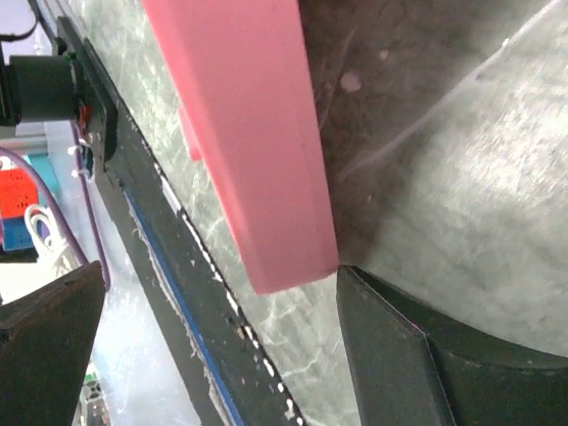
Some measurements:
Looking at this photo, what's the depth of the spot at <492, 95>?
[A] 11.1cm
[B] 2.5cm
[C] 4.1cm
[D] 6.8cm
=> A
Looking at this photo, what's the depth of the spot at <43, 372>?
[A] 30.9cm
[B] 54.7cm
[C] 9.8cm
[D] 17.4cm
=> C
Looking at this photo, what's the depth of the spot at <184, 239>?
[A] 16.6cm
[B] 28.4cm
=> B
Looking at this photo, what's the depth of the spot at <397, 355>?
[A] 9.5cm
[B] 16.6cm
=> A
